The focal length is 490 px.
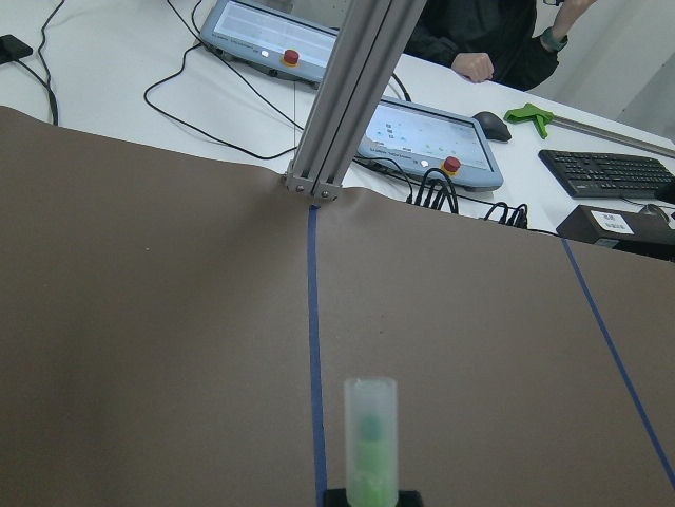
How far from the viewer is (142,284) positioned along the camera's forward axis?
45.7cm

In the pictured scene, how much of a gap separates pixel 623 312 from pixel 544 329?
16.1cm

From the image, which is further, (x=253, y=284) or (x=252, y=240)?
(x=252, y=240)

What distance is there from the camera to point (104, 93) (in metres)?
0.775

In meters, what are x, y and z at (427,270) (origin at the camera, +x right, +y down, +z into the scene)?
(0.110, 0.019, 0.597)

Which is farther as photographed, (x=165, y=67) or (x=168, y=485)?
(x=165, y=67)

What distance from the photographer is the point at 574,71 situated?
232.0 centimetres

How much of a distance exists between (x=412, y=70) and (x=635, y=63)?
1.404 m

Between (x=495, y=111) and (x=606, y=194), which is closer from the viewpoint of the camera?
(x=606, y=194)

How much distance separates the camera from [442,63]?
1.296 metres

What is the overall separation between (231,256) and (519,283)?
0.372 m

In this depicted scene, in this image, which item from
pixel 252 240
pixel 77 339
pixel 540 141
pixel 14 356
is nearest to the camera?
pixel 14 356

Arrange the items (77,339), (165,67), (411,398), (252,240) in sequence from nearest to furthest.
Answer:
(77,339) < (411,398) < (252,240) < (165,67)

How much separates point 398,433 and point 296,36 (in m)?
0.874

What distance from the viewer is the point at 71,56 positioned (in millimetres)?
804

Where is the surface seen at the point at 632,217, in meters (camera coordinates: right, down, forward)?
(0.568, -0.074, 0.942)

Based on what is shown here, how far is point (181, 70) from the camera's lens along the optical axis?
0.882 meters

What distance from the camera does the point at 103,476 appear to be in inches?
13.73

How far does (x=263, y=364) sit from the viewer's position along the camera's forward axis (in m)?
0.446

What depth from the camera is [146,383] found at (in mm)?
400

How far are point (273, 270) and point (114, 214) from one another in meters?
0.170

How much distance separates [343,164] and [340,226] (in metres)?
0.075

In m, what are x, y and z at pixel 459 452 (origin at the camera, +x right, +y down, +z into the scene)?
(0.113, 0.183, 0.455)
